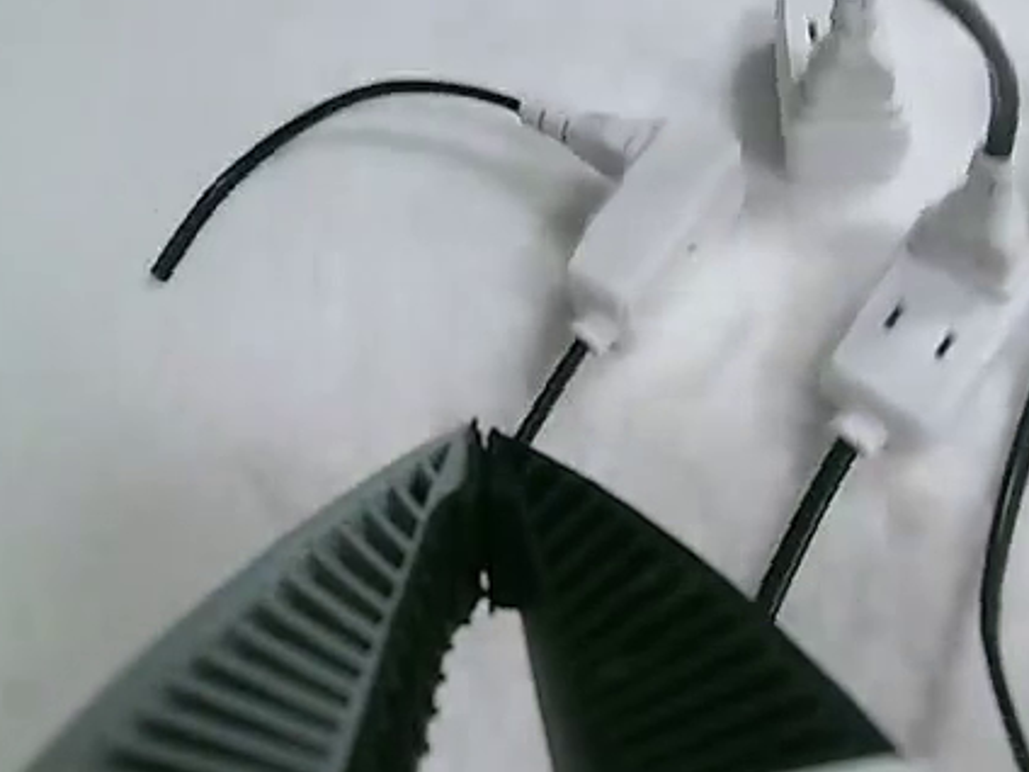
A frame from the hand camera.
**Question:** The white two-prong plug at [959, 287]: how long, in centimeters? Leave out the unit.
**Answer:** 5.6

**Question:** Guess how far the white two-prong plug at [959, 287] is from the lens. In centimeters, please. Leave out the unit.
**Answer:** 21.7

